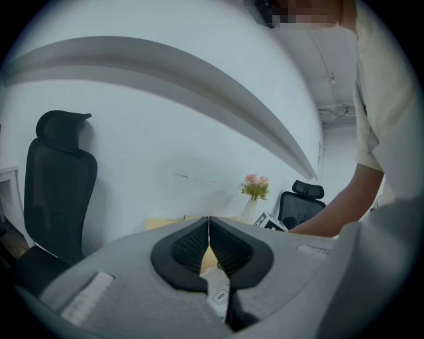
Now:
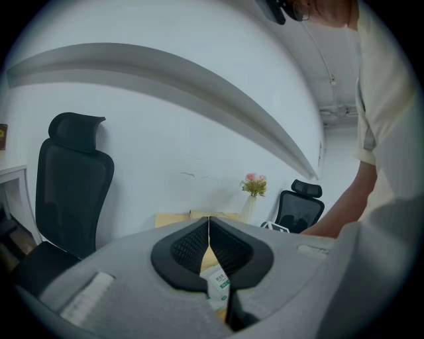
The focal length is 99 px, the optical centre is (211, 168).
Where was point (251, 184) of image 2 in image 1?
[251, 186]
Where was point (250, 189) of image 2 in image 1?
[251, 191]
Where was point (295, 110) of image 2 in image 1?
[295, 108]
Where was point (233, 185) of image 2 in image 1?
[232, 188]
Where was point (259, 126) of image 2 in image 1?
[259, 124]
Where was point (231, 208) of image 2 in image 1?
[230, 212]
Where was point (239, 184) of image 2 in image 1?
[238, 186]
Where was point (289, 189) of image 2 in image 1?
[290, 190]
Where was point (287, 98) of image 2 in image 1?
[287, 95]
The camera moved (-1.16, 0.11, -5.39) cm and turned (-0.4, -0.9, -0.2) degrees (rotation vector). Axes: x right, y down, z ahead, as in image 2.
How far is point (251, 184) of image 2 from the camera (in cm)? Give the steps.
Match in image 1: (251, 186)
Lens distortion: small
Without the rotation = (251, 186) rotated by (0.4, 0.9, 0.2) degrees = (253, 186)
Parallax in x = 253 − 251 = 2 px, too small to triangulate
Depth by eye ≈ 54.5 cm
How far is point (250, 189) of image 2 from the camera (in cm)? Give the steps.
Match in image 1: (251, 191)
Lens distortion: small
Without the rotation = (251, 191) rotated by (0.4, 0.9, 0.2) degrees = (253, 191)
Parallax in x = 253 − 250 = 3 px, too small to triangulate
Depth by eye ≈ 56.1 cm
